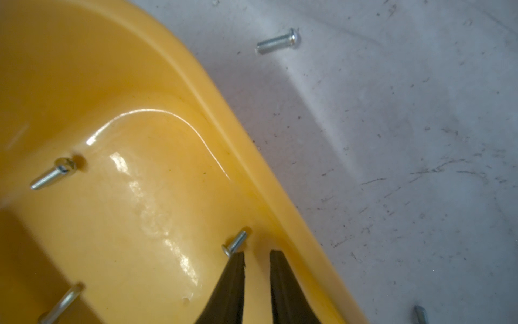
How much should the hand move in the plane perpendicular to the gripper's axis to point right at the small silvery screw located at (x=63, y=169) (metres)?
You point straight at the small silvery screw located at (x=63, y=169) after moving 0.103 m to the left and 0.040 m up.
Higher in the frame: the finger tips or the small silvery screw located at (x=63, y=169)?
In the frame, the small silvery screw located at (x=63, y=169) appears higher than the finger tips.
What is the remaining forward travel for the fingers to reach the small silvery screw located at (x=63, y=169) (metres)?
Ignoring sideways offset, the small silvery screw located at (x=63, y=169) is ahead of the fingertips along the approach axis by 0.021 m.
